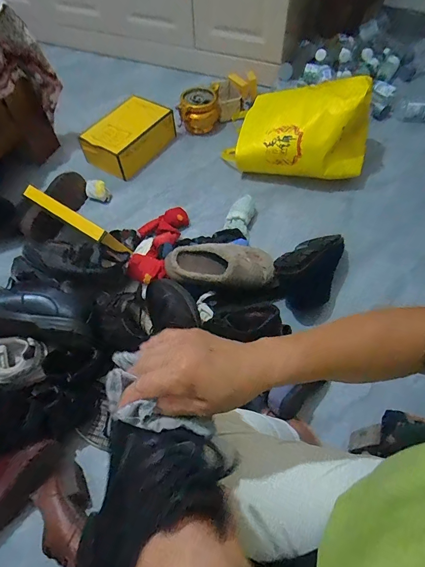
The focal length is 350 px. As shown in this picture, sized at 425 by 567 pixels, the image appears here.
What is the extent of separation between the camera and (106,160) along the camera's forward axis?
3.789ft

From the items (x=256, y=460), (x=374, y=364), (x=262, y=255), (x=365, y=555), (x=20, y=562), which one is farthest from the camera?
(x=262, y=255)

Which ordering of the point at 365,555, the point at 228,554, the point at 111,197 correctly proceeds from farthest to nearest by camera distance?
the point at 111,197 > the point at 365,555 > the point at 228,554

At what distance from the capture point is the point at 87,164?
3.853 feet

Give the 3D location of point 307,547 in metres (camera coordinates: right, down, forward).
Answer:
(0.096, 0.266, 0.352)

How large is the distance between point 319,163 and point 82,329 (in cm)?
79.3

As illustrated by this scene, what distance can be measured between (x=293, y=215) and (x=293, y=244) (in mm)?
92

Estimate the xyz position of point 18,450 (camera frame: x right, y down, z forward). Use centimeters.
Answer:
(-35.8, 30.8, 64.2)

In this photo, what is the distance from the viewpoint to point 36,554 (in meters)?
0.639

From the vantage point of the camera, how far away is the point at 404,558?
23.5cm

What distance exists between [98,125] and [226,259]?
0.699m

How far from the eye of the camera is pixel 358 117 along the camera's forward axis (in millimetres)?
921

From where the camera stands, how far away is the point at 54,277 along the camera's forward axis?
31.60 inches

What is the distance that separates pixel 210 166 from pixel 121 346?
0.763m

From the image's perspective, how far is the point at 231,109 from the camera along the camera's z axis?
126.8cm

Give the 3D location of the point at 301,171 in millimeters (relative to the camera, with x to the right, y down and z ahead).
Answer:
(269, -337, 1051)

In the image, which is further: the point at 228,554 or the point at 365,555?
the point at 365,555

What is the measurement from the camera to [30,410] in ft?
2.164

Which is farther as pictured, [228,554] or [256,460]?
[256,460]

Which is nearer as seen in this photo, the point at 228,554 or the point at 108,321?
the point at 228,554

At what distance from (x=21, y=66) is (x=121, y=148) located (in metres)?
0.350

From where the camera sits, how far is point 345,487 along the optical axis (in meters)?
0.367

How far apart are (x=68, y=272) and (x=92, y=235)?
10.3 cm
